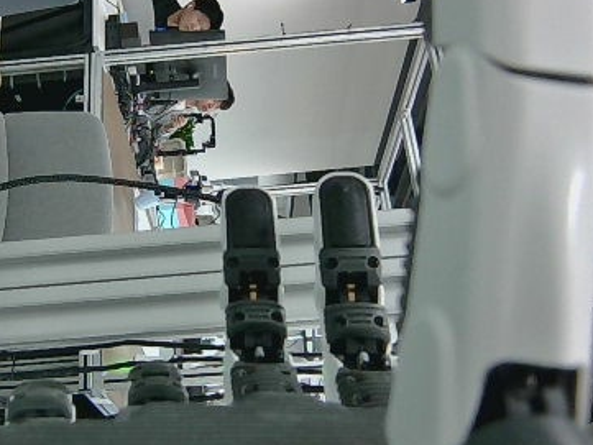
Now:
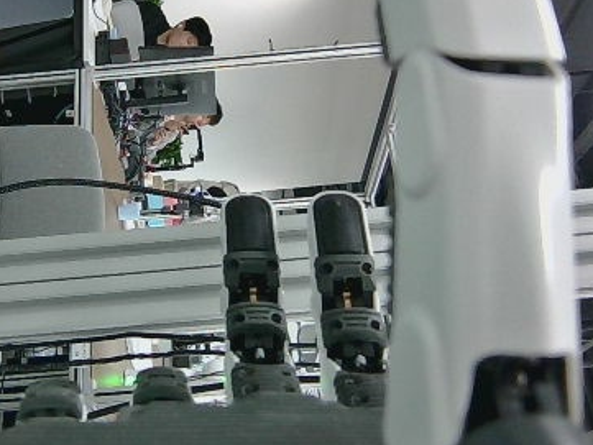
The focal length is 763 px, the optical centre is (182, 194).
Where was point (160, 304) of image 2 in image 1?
[163, 310]
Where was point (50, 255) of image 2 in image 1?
[49, 258]
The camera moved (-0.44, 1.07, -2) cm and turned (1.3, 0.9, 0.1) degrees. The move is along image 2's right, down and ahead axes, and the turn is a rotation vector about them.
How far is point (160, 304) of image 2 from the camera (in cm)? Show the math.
In image 1: (163, 310)
Lens distortion: small
With the camera's turn undone = (163, 310) rotated by (-1.3, -0.9, -0.1) degrees = (151, 328)
Disparity in y = 328 - 304 = 24 px
Pixels from centre = 328 - 194 = 134 px
Depth = (focal length * move down - pixels from centre * move ahead) / disparity = (763 * 1.07 - 134 * (-2)) / 24 = (816.41 - (-268)) / 24 = 1084.41 / 24 = 45.2 cm
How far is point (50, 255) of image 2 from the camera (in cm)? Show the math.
In image 1: (49, 258)
Lens distortion: small
With the camera's turn undone = (49, 258) rotated by (-1.3, -0.9, -0.1) degrees = (36, 276)
Disparity in y = 276 - 255 = 21 px
Pixels from centre = 276 - 194 = 82 px
Depth = (focal length * move down - pixels from centre * move ahead) / disparity = (763 * 1.07 - 82 * (-2)) / 21 = (816.41 - (-164)) / 21 = 980.41 / 21 = 46.7 cm
